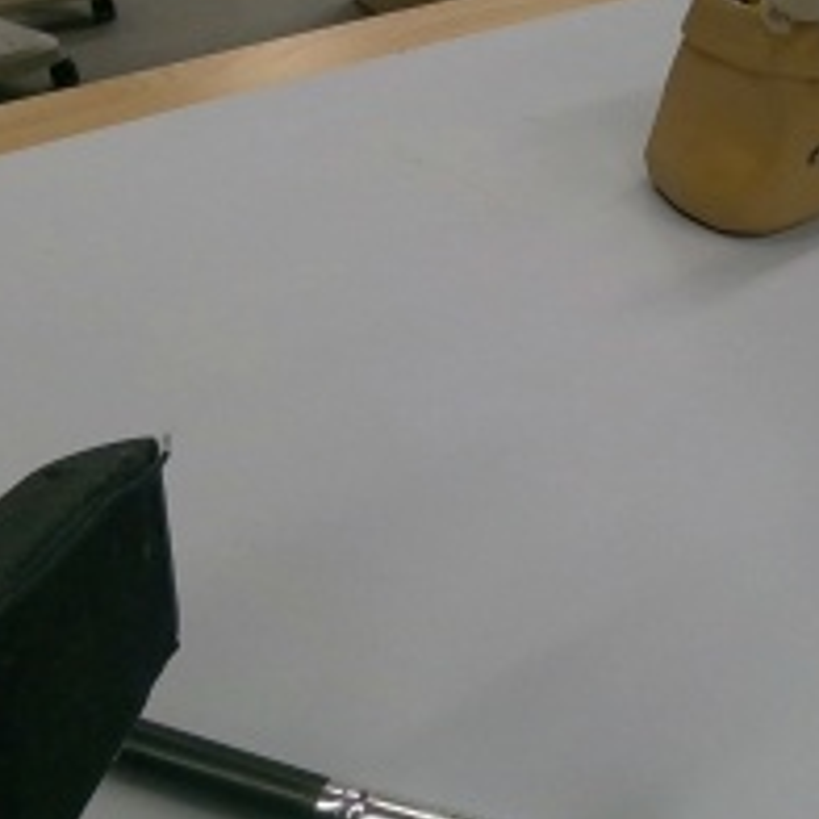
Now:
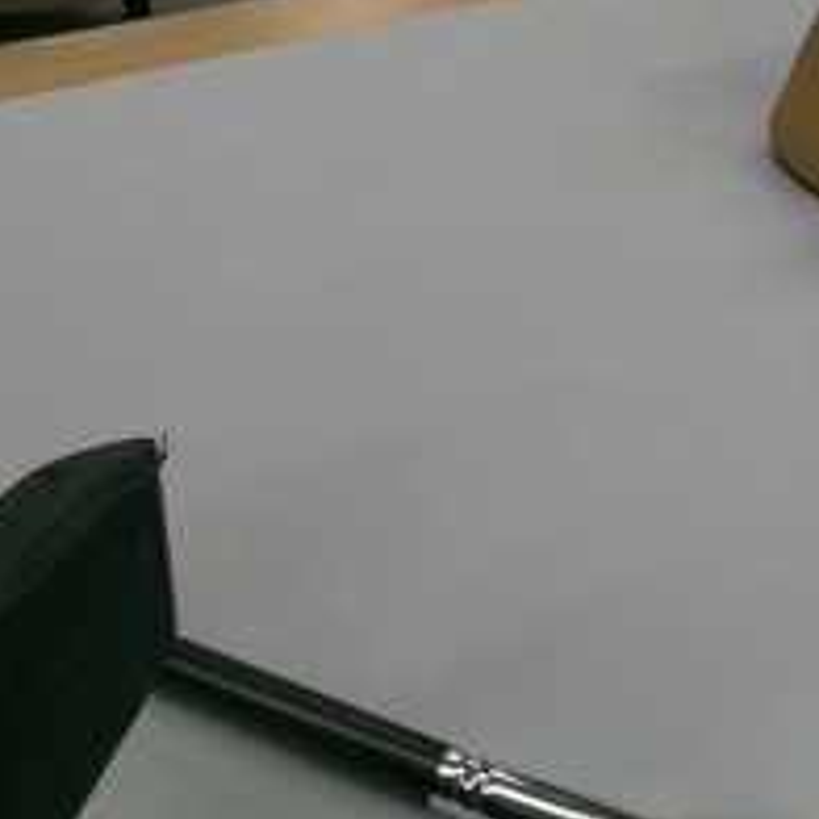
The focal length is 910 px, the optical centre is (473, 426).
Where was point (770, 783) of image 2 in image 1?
[649, 790]
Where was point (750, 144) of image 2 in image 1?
[630, 177]
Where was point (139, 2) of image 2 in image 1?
[67, 72]
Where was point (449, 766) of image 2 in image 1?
[328, 800]
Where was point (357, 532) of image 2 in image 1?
[246, 579]
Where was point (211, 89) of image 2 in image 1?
[106, 158]
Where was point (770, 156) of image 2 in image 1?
[650, 188]
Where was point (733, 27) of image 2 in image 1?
[615, 67]
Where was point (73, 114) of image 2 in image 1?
out of view
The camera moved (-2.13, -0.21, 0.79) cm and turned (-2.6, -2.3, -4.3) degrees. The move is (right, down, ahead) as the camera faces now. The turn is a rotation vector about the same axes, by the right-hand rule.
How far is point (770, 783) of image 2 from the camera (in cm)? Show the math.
In image 1: (649, 790)
Lens distortion: small
Corrected for the turn = (649, 790) rotated by (2.6, 2.3, 4.3) degrees = (658, 759)
Parallax in x = 658 - 770 = -112 px
Pixels from centre = 658 - 473 = 185 px
Depth = (focal length * move right - pixels from centre * move ahead) / parallax = (910 * (-2.13) - 185 * 0.79) / (-112) = (-1938.3 - 146.15) / (-112) = -2084.45 / (-112) = 18.6 cm
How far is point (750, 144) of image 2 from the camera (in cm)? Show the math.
In image 1: (630, 177)
Lens distortion: small
Corrected for the turn = (630, 177) rotated by (2.6, 2.3, 4.3) degrees = (691, 144)
Parallax in x = 691 - 750 = -59 px
Pixels from centre = 691 - 473 = 218 px
Depth = (focal length * move right - pixels from centre * move ahead) / parallax = (910 * (-2.13) - 218 * 0.79) / (-59) = (-1938.3 - 172.22) / (-59) = -2110.52 / (-59) = 35.8 cm
